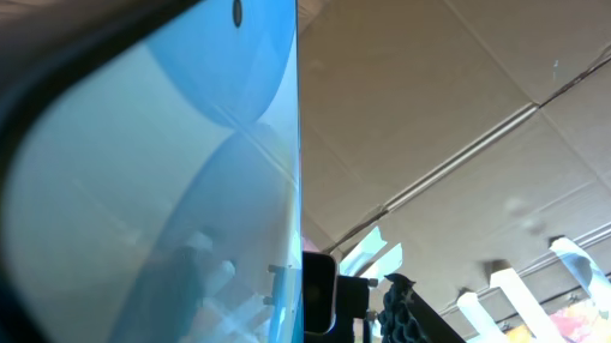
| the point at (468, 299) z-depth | 99.3 cm |
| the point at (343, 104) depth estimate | 89.7 cm |
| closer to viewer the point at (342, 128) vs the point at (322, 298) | the point at (322, 298) |
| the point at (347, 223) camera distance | 101.0 cm |
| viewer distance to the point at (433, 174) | 90.0 cm |
